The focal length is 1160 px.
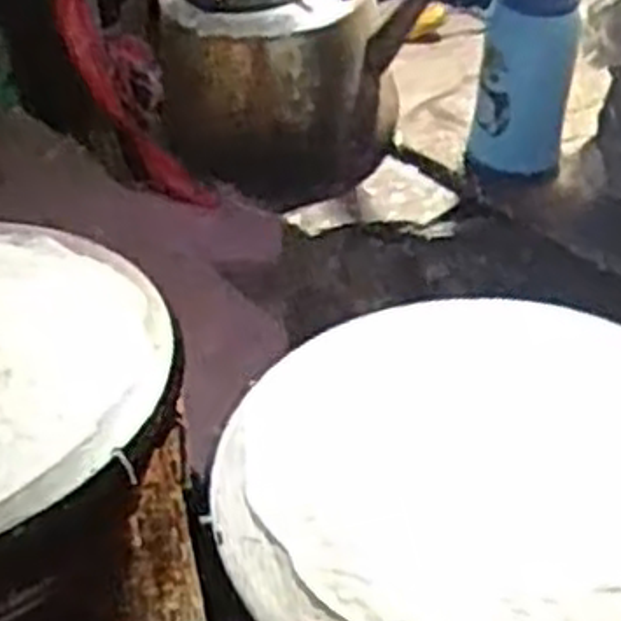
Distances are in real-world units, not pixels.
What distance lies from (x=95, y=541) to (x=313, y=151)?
0.383m

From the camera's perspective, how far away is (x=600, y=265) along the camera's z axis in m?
0.948

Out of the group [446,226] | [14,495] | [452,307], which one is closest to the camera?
[14,495]

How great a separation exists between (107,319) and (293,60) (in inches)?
10.29

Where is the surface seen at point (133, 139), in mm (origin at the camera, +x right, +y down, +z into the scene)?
(-413, -405, 2807)

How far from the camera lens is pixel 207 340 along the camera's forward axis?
220.3 centimetres

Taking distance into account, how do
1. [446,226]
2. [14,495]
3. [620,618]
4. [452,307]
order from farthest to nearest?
[446,226] → [452,307] → [14,495] → [620,618]

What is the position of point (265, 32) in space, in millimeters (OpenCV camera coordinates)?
(-37, -230, 975)

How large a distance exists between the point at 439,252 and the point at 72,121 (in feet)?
6.510

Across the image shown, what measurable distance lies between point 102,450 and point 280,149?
1.103 ft

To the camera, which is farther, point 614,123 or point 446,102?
point 446,102

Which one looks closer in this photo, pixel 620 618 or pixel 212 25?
pixel 620 618

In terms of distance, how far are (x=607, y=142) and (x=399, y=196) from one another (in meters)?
0.190

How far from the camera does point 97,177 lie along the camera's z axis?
2.712 meters

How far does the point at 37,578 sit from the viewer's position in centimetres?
80.4

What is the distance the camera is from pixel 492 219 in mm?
1000

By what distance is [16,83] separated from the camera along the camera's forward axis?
2.836 metres

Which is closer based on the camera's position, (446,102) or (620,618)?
(620,618)

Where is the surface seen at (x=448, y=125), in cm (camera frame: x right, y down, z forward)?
(12.8, -17.2, 107.2)

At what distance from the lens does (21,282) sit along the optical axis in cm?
94.2

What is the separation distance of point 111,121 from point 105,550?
2.084 m

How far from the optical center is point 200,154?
1048 mm

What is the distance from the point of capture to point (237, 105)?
3.284 feet
